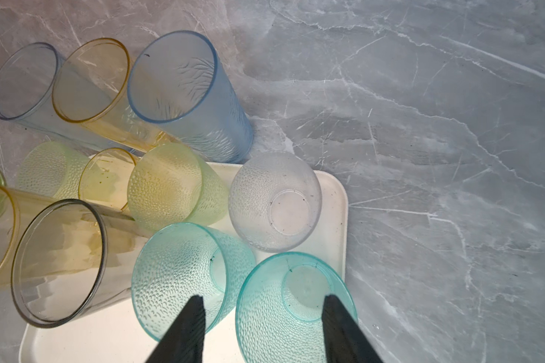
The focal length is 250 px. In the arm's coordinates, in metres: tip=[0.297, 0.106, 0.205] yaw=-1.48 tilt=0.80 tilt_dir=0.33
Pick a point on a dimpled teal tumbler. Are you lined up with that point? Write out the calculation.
Dimpled teal tumbler: at (278, 343)
Spot straight below the gripper: (307, 269)
Offset right in the picture ≈ -0.012 m
Offset up in the picture ≈ -0.037 m
Picture right, in the arm's axes = (cos(yaw), sin(yaw)) = (cos(-1.48), sin(-1.48)) = (0.091, -0.996)
Picture up, in the arm's axes = (-sin(yaw), cos(yaw)) = (0.996, 0.091)
Move = offset right * picture right + offset up * picture up = -0.012 * (0.091, -0.996) + (-0.037) * (0.996, 0.091) = (-0.038, 0.009) m
Target = tip + move = (0.297, 0.106) + (-0.038, 0.009) = (0.259, 0.115) m
Distance to move = sqrt((-0.038)^2 + 0.009^2) = 0.039 m
Lined up (within 0.02 m)? 0.039 >= 0.02, so no
